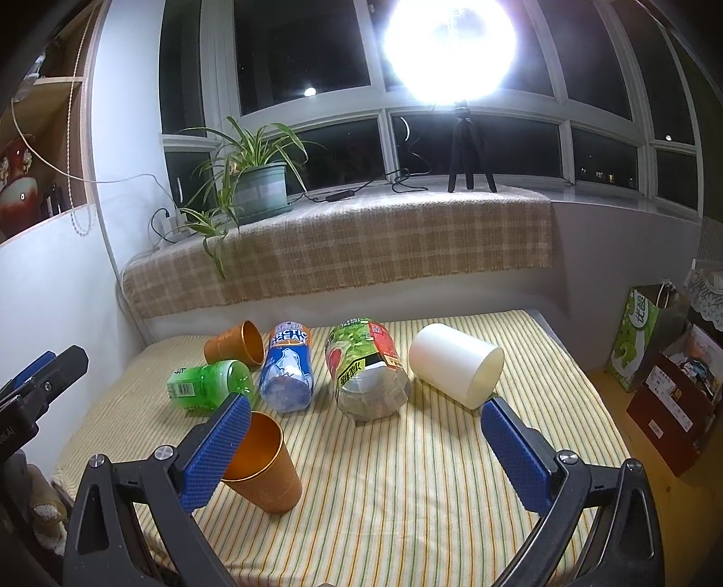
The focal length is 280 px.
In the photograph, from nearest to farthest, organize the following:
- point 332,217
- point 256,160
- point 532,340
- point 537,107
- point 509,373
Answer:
1. point 509,373
2. point 532,340
3. point 332,217
4. point 256,160
5. point 537,107

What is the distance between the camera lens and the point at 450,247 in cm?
43.6

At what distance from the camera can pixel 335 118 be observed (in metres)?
0.933

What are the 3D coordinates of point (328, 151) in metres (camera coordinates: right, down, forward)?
(-0.152, -0.688, 1.036)

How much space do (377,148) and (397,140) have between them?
0.092 meters

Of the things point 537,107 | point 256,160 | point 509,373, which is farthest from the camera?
point 537,107

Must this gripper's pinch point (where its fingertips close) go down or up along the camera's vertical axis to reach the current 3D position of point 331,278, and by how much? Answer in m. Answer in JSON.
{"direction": "up", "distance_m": 0.095}

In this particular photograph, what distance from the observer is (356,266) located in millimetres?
461

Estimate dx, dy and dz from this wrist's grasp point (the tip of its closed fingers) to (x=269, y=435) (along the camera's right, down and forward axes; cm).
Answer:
(-8.5, 7.1, 8.8)

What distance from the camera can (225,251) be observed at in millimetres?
454

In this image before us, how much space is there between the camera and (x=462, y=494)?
7.81 inches

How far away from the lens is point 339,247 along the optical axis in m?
0.445

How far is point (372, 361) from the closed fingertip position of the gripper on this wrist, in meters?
0.141

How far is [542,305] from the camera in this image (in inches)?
18.86

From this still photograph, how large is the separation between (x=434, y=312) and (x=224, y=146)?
1.097m

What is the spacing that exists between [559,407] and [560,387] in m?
0.034

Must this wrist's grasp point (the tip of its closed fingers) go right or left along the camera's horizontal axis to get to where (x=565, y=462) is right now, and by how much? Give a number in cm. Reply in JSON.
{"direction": "right", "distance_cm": 5.7}

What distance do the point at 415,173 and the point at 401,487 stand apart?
1.150 meters

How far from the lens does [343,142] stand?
1015mm

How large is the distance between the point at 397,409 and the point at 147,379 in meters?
0.472

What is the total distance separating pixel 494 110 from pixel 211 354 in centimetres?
133.4

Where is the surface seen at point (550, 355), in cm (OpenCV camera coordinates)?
(26.1, 6.0, 32.5)

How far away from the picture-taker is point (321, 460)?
0.257m

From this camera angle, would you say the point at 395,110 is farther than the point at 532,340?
Yes

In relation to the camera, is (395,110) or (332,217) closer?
(332,217)

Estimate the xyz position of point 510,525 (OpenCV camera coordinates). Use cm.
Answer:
(12.2, 17.8, 15.7)

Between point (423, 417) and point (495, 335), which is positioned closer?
point (423, 417)
